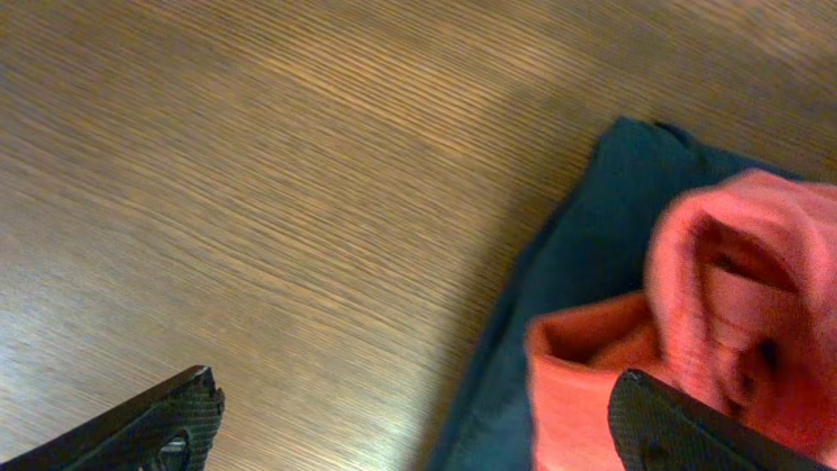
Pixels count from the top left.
(1) Estimate how much forward motion is left before the fingertips draw even with the orange-red garment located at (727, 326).
Solution: 25 mm.
(2) Where does the orange-red garment sit, left or right, with respect to the gripper?
Solution: Right.
